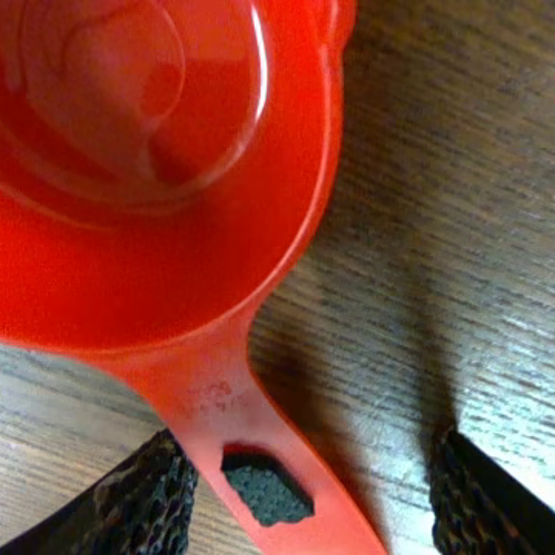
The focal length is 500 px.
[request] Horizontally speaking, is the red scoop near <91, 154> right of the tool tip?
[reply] No
